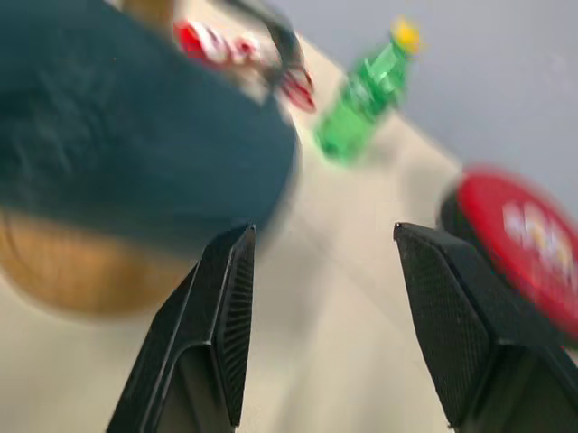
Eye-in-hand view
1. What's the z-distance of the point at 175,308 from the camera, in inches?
2.6
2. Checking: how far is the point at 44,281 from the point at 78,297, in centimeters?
2.1
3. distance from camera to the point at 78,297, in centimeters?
21.2
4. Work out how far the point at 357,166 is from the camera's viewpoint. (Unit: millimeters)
448
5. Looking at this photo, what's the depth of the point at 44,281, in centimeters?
20.9
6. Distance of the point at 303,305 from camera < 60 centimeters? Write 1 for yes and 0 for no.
1
